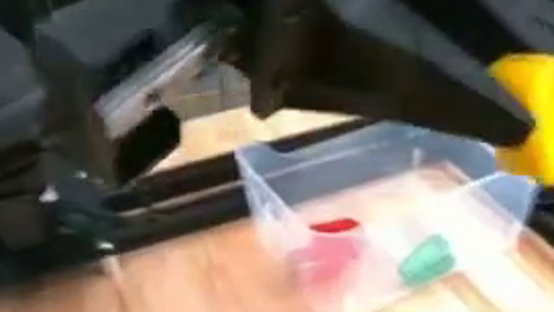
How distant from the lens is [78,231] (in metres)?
0.511

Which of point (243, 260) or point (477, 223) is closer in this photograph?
point (477, 223)

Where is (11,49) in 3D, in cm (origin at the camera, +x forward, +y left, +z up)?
(44.1, 17.2, 6.7)

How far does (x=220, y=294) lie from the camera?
0.472 m

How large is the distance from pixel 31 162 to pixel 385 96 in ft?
1.145

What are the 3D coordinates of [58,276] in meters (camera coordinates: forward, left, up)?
(0.504, 0.168, -0.093)

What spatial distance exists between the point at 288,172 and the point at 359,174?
0.225 ft

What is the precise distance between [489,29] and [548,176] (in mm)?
44

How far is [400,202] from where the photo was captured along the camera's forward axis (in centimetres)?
54.8

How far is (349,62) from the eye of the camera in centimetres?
18.2

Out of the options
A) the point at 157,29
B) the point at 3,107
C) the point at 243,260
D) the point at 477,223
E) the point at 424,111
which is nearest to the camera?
the point at 157,29

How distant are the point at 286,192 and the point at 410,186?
10.9 cm

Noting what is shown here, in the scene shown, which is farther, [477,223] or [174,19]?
[477,223]

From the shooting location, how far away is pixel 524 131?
0.550 ft

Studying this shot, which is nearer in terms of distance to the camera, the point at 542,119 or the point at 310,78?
the point at 542,119

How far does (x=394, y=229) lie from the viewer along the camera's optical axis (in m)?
0.435

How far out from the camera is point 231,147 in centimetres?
64.7

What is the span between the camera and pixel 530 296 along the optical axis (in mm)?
442

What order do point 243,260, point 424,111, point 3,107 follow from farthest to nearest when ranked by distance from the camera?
1. point 243,260
2. point 3,107
3. point 424,111

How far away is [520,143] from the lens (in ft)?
0.560

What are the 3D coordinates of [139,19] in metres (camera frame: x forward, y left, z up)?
(0.150, 0.030, 0.029)

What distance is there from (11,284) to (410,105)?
39.9cm

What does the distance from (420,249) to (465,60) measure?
0.298 meters
